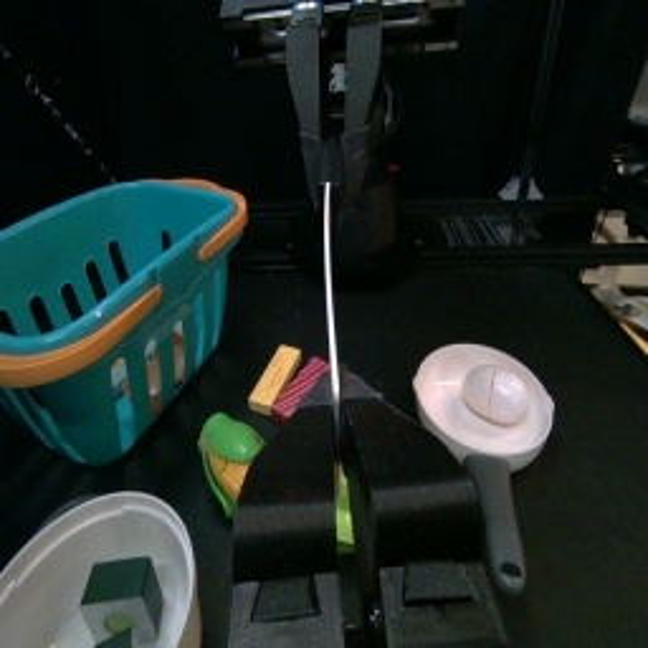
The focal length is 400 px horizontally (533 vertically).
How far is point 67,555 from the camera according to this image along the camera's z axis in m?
0.245

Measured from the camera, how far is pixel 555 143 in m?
0.687

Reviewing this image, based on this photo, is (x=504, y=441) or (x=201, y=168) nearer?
(x=504, y=441)

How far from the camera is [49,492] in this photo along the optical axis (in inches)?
12.64

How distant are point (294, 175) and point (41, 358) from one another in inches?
22.01

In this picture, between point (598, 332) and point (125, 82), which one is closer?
point (598, 332)

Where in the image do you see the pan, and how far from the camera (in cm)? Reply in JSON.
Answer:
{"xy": [484, 398], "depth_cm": 34.7}

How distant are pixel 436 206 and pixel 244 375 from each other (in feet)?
1.393

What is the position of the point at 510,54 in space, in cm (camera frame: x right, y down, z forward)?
(30.1, -33.3, 64.0)

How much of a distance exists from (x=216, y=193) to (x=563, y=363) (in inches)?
14.99

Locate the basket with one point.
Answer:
[107, 305]

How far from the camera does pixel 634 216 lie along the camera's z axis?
575mm

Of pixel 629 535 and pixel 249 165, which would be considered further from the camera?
pixel 249 165

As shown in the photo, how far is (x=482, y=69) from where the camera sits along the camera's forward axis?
65.1 cm

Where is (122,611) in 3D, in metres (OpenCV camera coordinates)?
(-0.119, 0.125, 0.230)

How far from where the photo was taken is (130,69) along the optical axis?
66.3 centimetres

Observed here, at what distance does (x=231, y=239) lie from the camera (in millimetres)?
356

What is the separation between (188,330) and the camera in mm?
373

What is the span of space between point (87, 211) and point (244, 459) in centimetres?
26.7
